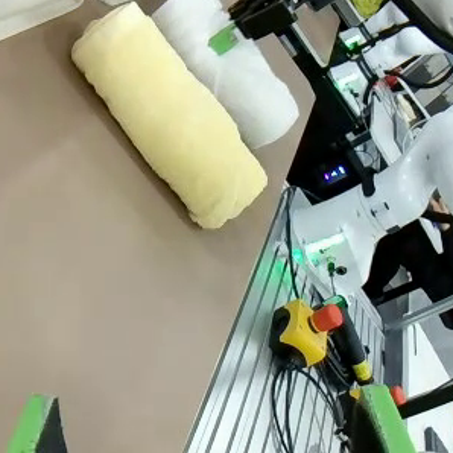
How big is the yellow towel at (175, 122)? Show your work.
Physical span: about 20.8 cm
Endpoints: (95, 22), (243, 207)
Apparent span = sqrt((243 - 95)^2 + (207 - 22)^2) = 237 px
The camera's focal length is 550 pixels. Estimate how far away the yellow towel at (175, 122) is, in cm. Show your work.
Distance from the camera = focal length * physical span / apparent span = 550 * 20.8 / 237 = 48.3 cm
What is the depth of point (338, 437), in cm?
86.5
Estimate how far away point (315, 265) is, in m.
1.019
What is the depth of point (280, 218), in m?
1.030
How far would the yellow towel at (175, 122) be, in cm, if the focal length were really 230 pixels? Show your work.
Distance from the camera = focal length * physical span / apparent span = 230 * 20.8 / 237 = 20.2 cm
